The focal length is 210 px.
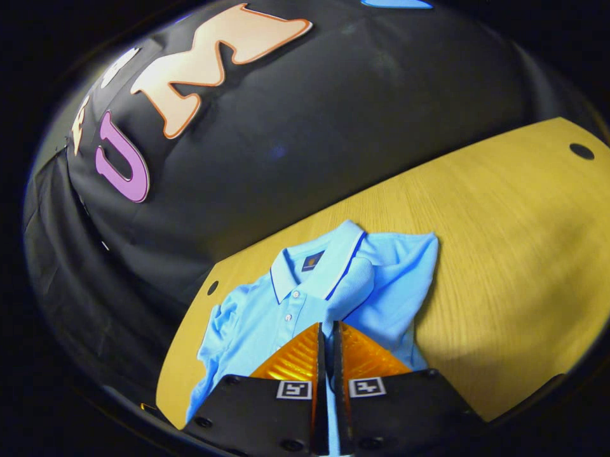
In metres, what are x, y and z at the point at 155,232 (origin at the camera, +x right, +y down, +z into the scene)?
(-0.483, 0.010, 0.524)

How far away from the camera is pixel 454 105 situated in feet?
0.660

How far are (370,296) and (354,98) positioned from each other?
30.7 cm

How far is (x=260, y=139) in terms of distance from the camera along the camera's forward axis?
31.8cm

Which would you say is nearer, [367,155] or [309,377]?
[309,377]

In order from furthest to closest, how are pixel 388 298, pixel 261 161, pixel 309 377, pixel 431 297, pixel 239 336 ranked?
1. pixel 261 161
2. pixel 239 336
3. pixel 388 298
4. pixel 431 297
5. pixel 309 377

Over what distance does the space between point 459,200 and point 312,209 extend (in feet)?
0.908

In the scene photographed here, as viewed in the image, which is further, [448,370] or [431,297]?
[431,297]

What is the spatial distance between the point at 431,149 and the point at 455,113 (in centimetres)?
9.2

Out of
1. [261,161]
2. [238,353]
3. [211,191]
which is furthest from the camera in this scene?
[211,191]

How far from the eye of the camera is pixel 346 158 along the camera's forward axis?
319mm

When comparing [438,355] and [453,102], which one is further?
[453,102]

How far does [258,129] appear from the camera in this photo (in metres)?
0.305

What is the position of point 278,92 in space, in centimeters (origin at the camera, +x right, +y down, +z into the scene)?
(-5.0, -24.6, 25.5)

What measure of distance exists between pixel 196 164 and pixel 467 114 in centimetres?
52.5

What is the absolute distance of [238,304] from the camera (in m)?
0.339

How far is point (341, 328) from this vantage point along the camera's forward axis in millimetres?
119

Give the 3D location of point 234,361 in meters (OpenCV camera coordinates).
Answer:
(-0.111, 0.215, 0.221)

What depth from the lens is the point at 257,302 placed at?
1.010ft

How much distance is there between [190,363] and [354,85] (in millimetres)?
657

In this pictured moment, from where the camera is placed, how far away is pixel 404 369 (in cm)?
6.5

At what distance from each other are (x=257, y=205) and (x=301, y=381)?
39.4 cm

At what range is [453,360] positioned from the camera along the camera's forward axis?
0.083m
